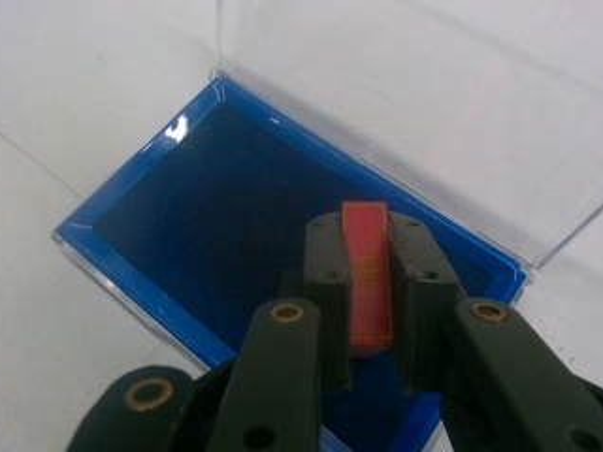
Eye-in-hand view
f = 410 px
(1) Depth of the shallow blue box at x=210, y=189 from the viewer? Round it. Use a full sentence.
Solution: Along the camera's viewing axis, the shallow blue box at x=210, y=189 is 6 inches out.
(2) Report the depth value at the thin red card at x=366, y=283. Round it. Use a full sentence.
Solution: The scene depth at the thin red card at x=366, y=283 is 4 inches.
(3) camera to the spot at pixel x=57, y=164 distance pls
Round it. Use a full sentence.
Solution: In camera coordinates, the spot at pixel x=57, y=164 has a depth of 7 inches.
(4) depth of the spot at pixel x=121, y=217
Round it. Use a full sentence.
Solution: Along the camera's viewing axis, the spot at pixel x=121, y=217 is 6 inches out.
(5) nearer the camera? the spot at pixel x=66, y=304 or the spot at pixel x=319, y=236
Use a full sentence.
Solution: Weighing the spot at pixel x=66, y=304 against the spot at pixel x=319, y=236 for camera distance, the nearer is the spot at pixel x=319, y=236.
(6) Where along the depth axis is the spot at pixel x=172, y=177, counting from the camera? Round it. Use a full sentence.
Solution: The camera is separated from the spot at pixel x=172, y=177 by 6 inches.
